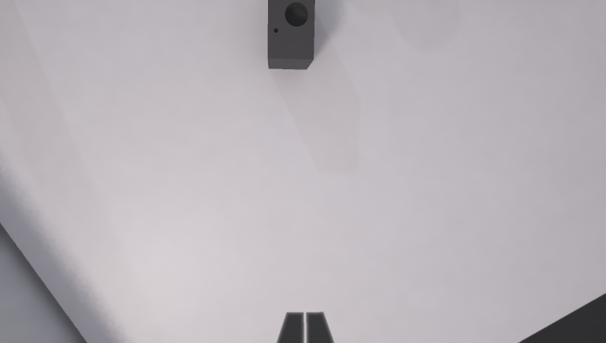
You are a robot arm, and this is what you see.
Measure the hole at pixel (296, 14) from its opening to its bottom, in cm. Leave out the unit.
1.6
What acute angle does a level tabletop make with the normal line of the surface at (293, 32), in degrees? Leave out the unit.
90
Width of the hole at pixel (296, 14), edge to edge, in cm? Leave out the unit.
2.1
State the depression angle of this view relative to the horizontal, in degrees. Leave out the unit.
81
